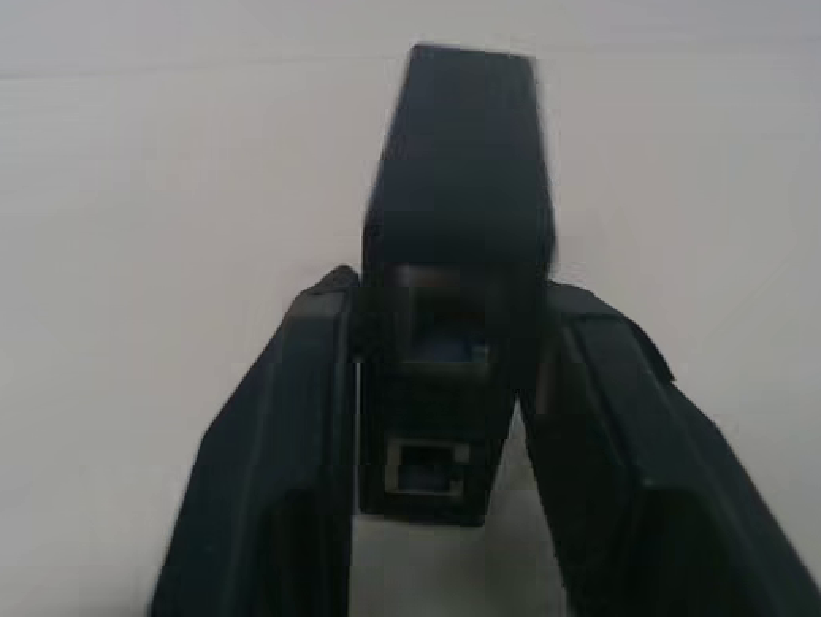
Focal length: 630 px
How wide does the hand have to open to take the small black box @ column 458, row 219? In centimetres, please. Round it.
2 cm
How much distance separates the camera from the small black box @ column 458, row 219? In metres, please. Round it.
0.08 m
